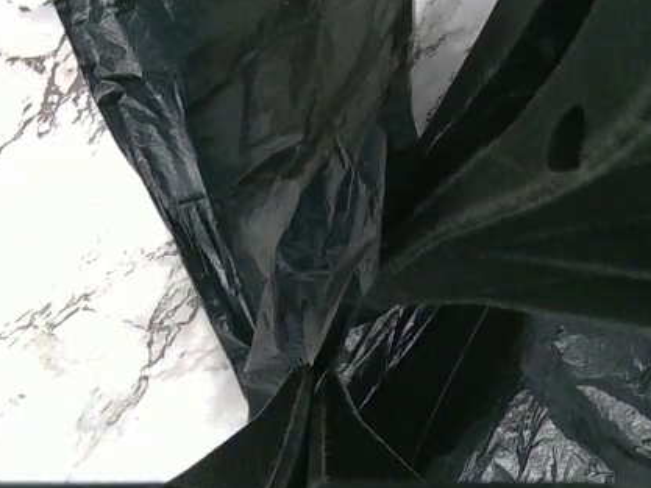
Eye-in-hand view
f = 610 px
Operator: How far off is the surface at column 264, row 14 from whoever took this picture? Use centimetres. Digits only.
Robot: 17.7
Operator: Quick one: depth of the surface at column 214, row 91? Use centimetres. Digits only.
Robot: 18.2
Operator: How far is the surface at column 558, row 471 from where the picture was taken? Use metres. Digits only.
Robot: 0.205
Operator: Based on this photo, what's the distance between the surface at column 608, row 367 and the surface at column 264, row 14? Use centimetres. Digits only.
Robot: 16.0
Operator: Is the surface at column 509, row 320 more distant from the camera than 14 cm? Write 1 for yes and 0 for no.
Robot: 1
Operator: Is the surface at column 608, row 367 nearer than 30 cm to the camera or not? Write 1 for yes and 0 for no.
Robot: 1
